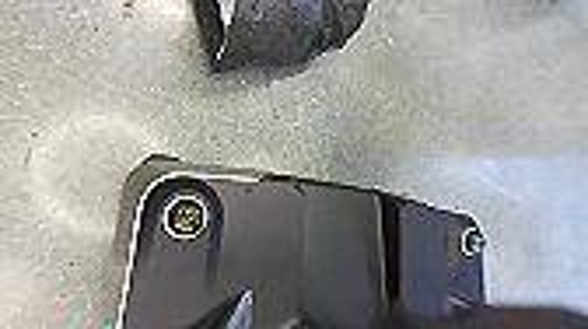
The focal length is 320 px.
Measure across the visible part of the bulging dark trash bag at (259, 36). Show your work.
Real size ≈ 30.1 cm
Endpoints: (204, 36), (348, 36)
Apparent size = 348 - 204 = 144 px
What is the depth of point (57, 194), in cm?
58.5
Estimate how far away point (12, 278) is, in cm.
55.7
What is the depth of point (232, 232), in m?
0.43
